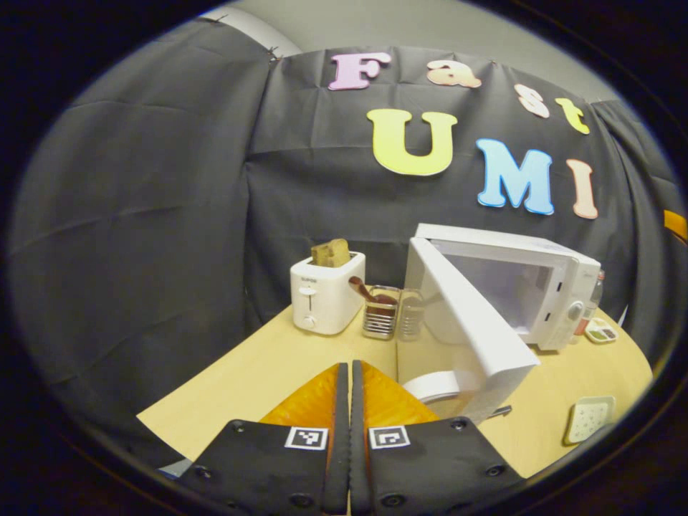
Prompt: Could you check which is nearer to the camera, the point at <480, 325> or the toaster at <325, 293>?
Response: The point at <480, 325>.

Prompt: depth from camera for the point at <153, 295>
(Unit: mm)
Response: 516 mm.

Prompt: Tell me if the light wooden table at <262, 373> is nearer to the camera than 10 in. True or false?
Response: False.

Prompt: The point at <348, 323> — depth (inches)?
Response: 22 in.

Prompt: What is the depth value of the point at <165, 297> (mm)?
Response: 559 mm.

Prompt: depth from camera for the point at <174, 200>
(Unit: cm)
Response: 57 cm.

